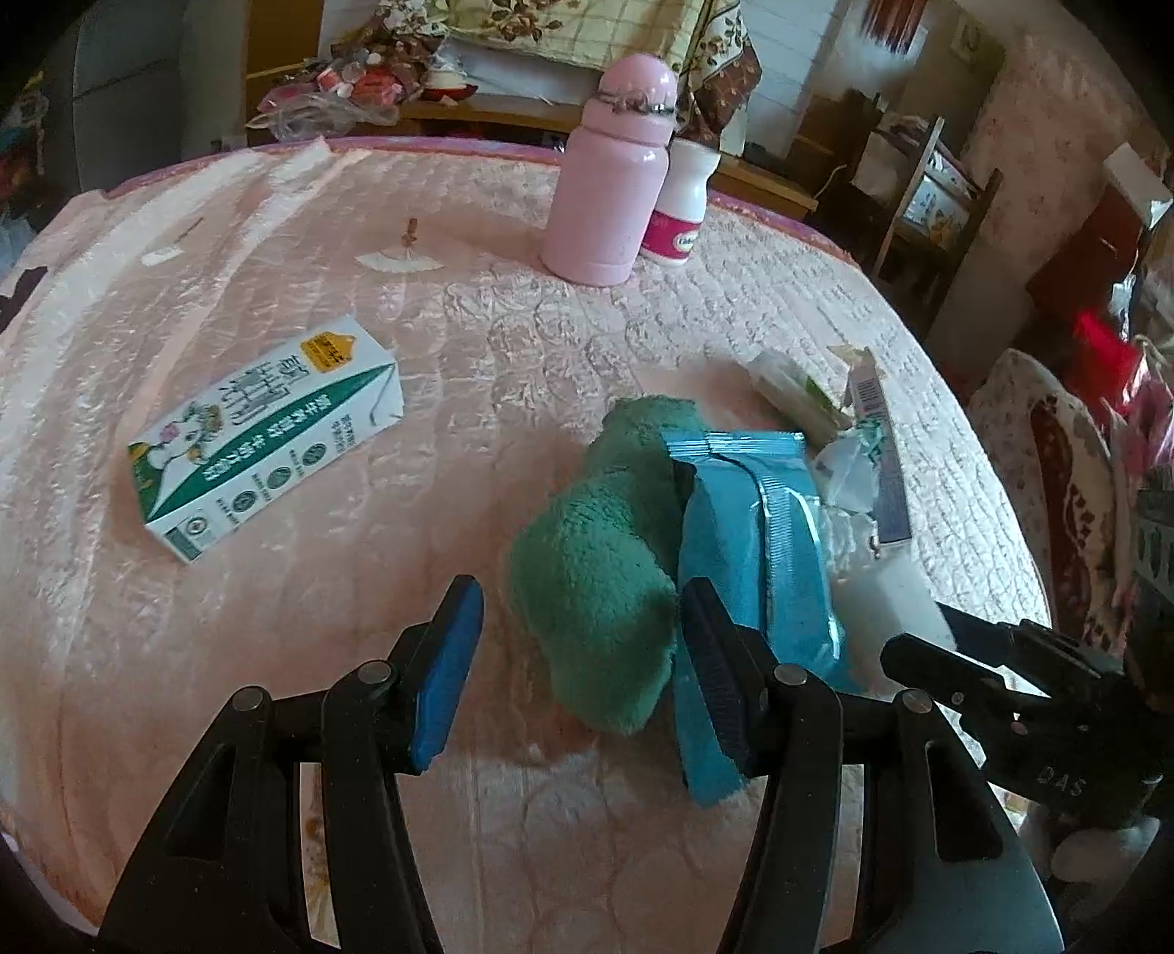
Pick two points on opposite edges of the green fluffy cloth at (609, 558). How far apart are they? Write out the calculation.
True span ≈ 4.7 cm
Edges: (514, 543), (676, 570)
Span in pixels = √((676 - 514)² + (570 - 543)²) = 164 px
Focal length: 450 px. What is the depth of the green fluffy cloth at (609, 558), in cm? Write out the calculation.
Depth = focal length · true span / span in pixels = 450 · 4.7 / 164 = 12.9 cm
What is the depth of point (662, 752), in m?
0.134
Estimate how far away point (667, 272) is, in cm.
34.1
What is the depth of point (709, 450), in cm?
14.3
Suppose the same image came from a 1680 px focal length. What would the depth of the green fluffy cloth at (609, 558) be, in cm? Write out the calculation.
Depth = focal length · true span / span in pixels = 1680 · 4.7 / 164 = 48.1 cm
